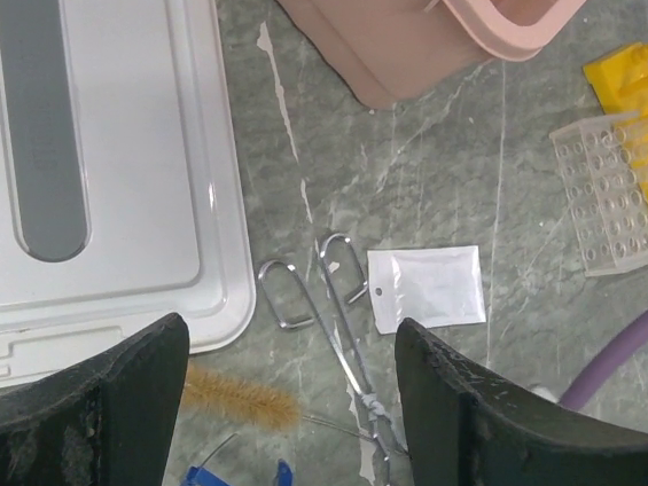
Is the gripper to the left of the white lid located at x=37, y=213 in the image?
no
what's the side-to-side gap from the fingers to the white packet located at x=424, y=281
8.9 centimeters right
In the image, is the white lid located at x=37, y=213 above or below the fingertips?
above
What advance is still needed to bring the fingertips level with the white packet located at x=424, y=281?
14.4 centimeters
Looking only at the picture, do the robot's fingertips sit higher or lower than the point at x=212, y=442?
higher
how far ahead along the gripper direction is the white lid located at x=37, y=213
10.6 centimeters
